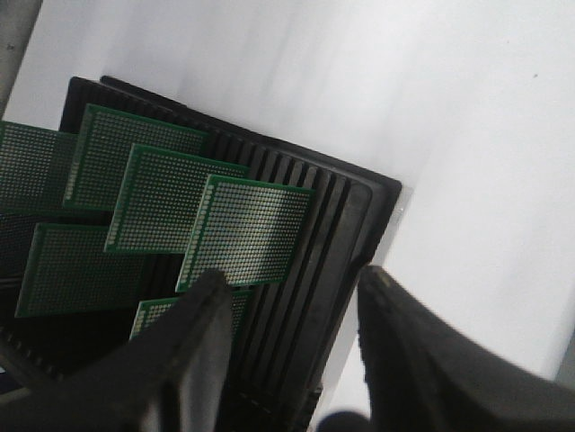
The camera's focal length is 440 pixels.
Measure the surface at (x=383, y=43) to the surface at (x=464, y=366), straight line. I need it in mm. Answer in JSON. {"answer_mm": 250}
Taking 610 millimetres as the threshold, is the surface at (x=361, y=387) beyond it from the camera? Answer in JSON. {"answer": false}
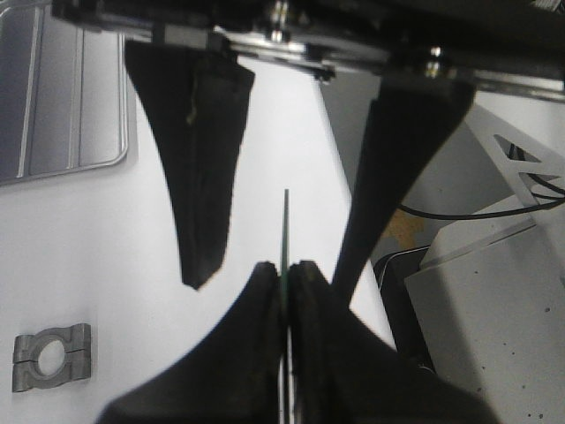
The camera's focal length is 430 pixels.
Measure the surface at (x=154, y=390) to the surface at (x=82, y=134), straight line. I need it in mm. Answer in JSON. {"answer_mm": 389}
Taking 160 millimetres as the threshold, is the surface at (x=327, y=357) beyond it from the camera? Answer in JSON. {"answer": false}
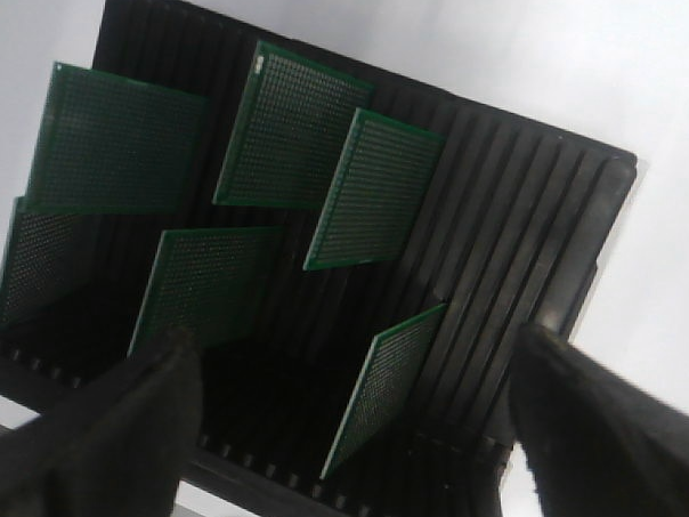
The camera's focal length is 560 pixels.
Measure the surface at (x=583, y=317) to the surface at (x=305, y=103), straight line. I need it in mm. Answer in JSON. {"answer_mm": 173}
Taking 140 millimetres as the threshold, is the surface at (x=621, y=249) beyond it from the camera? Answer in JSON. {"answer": true}
